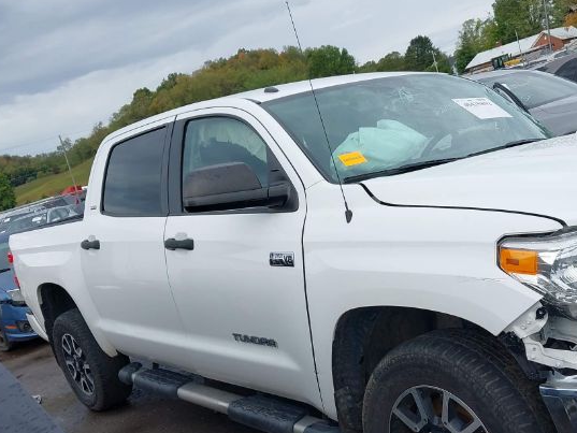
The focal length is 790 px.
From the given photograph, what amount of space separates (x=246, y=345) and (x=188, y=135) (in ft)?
4.14

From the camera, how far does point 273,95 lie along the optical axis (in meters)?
4.07

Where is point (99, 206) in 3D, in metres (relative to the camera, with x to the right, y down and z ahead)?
(-1.21, -0.06, 5.17)

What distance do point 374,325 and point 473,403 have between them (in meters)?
0.67

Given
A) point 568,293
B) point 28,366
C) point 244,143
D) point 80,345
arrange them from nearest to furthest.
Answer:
point 568,293 → point 244,143 → point 80,345 → point 28,366

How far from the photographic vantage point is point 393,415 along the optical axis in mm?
3015

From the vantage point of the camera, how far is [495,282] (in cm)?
257

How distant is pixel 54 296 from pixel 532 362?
439cm

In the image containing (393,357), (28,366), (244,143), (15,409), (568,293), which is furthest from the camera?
(28,366)

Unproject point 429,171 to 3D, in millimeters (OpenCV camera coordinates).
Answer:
(591, -190, 3291)

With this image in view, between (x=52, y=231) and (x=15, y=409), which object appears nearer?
(x=15, y=409)

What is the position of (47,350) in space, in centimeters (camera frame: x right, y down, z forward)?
(-293, 164, 977)

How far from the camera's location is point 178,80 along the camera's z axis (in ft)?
18.3

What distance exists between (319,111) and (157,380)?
2083mm

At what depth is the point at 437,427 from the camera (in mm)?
2876

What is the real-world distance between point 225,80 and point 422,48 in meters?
1.40

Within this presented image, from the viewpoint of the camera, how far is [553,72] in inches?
503

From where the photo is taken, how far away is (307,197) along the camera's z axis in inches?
134

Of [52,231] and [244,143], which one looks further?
[52,231]

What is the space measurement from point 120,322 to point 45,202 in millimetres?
23523

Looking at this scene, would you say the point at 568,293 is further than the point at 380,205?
No

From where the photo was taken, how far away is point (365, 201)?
125 inches

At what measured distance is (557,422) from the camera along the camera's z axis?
2.46m
